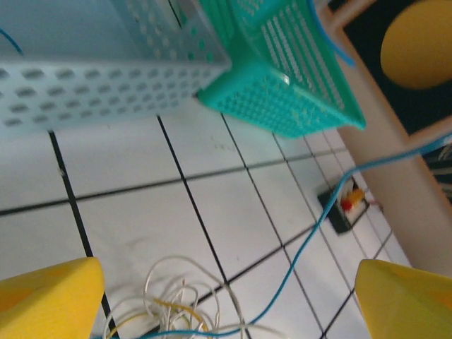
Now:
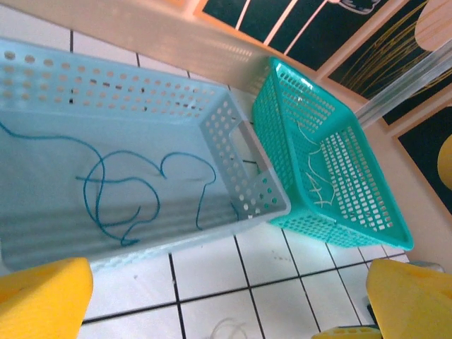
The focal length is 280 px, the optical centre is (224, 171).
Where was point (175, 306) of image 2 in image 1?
[66, 204]
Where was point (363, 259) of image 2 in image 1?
[311, 153]
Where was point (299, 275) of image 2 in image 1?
[245, 167]
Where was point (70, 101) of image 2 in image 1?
out of view
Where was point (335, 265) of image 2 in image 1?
[283, 157]
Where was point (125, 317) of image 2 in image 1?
out of view
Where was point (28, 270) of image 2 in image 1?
on the gripper
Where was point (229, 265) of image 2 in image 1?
[153, 153]
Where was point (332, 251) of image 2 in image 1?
[280, 143]
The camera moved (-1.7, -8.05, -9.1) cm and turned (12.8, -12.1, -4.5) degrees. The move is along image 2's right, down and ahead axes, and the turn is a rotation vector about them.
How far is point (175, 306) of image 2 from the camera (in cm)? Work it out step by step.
Same point in image 1: (66, 204)
Lens distortion: small
With the camera's turn undone = (66, 204) rotated by (-12.8, 12.1, 4.5) degrees = (127, 254)
Disparity in y = 254 − 306 = -52 px
Pixels from centre = 254 − 171 = 83 px
Depth = (focal length × move down − pixels from centre × move ahead) / disparity = (280 × (-8.05) − 83 × (-9.1)) / (-52) = (-2254 − (-755.3)) / (-52) = -1498.7 / (-52) = 28.8 cm
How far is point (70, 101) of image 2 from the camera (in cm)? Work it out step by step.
Same point in image 1: out of view, so can't triangulate
Estimated depth ≈ 31.8 cm
